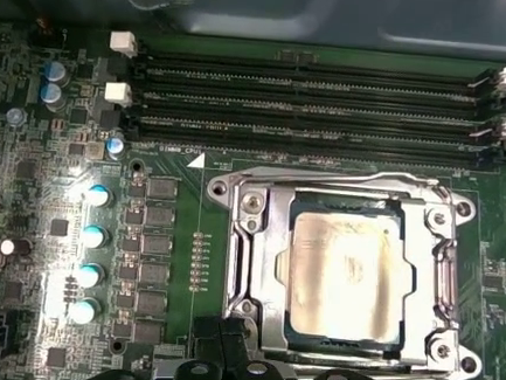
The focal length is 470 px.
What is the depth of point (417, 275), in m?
0.165
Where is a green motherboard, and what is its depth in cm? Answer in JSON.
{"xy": [39, 163], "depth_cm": 17.9}
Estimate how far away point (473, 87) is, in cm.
18.2
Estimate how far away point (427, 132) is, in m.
0.181
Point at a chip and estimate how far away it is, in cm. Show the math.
Pixel: (160, 188)
Endpoints: (147, 188), (177, 188)
Size in the image = 177 - 147 = 30 px
Real size ≈ 1.1 cm
Distance = focal length · real size / size in the image = 470 · 1.1 / 30 = 17.2 cm
